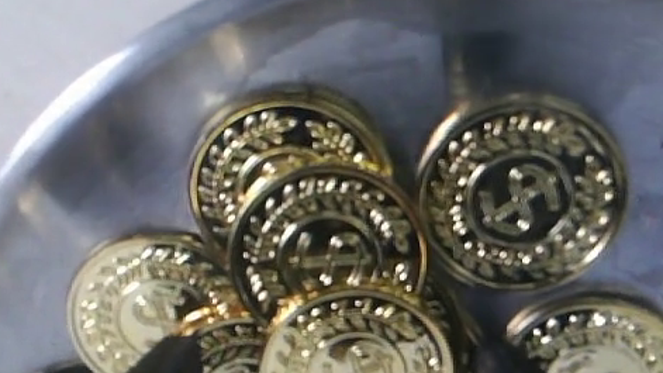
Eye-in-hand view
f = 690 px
<question>Set the gripper width for the gold coin seen at (x=522, y=179): how wide is it, in centimeters?</question>
<answer>3.3 cm.</answer>
<question>What's the camera depth reading for the gold coin seen at (x=522, y=179), in centimeters?</question>
<answer>11.4 cm.</answer>
